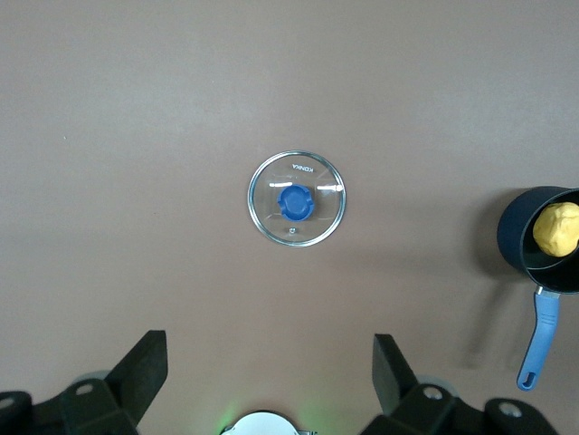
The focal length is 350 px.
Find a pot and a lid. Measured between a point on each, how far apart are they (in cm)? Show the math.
Pot: pixel (517, 231), depth: about 55.8 cm
Lid: pixel (297, 197), depth: about 57.2 cm
Gap in the image plane: about 35.7 cm
Depth gap = 57.2 - 55.8 = 1.4 cm
Straight-line distance = sqrt(gap in the image plane^2 + depth gap^2) = sqrt(35.7^2 + 1.4^2) = 35.7 cm
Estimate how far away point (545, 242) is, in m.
0.586
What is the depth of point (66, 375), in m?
0.719
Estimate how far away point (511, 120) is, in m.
0.589
